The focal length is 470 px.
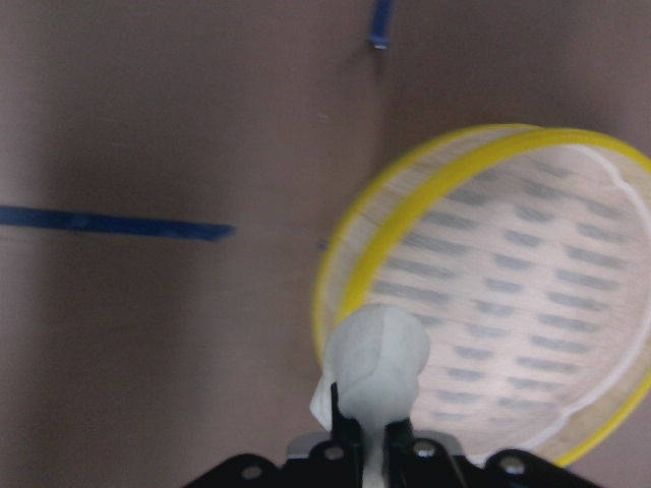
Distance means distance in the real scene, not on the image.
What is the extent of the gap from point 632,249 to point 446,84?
0.514 feet

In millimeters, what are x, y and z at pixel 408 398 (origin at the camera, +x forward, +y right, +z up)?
(134, 23, -43)

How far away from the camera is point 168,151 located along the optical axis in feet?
0.816

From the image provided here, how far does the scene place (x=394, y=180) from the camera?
264 millimetres

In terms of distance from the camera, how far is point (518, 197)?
0.279 metres

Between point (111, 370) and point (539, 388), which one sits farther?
point (539, 388)

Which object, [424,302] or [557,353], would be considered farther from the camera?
[557,353]

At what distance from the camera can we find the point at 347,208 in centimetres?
28.1

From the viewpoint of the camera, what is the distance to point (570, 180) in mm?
278

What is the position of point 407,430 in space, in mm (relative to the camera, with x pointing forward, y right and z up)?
(127, 21, -50)

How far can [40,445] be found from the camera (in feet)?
0.906

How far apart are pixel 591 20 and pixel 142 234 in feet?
0.961

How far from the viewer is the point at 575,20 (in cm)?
28.3

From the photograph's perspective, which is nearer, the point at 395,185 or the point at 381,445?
the point at 381,445

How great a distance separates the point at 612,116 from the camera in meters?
0.307

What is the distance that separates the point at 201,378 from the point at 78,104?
168 millimetres

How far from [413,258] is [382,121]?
81 mm

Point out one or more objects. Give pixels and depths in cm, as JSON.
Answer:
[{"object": "white bun", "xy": [376, 360], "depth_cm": 13.8}]
